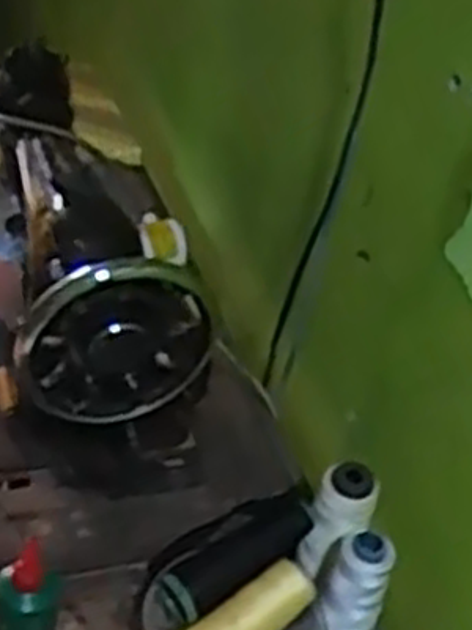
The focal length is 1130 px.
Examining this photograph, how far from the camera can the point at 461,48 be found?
2.455ft

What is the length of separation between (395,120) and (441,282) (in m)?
0.118

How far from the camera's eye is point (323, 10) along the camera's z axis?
1.025m

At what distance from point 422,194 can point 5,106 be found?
0.353 m

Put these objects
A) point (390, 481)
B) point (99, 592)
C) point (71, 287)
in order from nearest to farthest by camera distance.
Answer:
point (71, 287)
point (99, 592)
point (390, 481)

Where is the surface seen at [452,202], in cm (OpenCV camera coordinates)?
(14.4, -7.4, 78.4)

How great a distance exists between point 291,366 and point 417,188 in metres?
0.220

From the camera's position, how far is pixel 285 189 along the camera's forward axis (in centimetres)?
111.7

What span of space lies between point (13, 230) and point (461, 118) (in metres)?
0.470

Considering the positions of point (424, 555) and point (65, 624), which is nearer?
point (65, 624)

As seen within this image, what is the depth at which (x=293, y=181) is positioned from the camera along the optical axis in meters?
1.116

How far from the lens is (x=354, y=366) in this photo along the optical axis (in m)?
0.923

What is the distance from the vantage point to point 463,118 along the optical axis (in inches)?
29.93

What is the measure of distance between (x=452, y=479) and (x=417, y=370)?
0.281 feet

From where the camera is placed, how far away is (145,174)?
1248 mm

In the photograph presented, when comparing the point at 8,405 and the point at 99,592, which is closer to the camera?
the point at 99,592

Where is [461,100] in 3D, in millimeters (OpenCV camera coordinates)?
(144, -137, 759)

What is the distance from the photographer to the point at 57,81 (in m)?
0.933

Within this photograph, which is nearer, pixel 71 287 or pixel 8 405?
pixel 71 287

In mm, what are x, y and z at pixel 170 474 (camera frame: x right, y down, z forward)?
(-52, 128, 900)

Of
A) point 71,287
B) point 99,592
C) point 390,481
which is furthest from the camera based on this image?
point 390,481

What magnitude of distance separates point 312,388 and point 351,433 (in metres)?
0.055

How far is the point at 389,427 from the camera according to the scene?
0.901 meters
